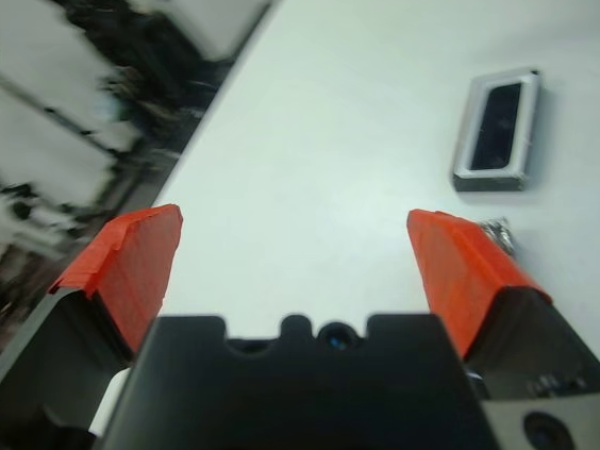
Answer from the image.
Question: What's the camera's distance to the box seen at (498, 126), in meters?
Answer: 0.262 meters

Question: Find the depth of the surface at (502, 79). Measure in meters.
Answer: 0.280 meters

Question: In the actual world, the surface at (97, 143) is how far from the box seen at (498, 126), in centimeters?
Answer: 351.1 centimeters

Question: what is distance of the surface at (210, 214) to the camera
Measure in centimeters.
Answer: 51.1 centimeters

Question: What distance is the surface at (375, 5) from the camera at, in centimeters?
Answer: 51.7 centimeters

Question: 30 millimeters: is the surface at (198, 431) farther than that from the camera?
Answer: Yes

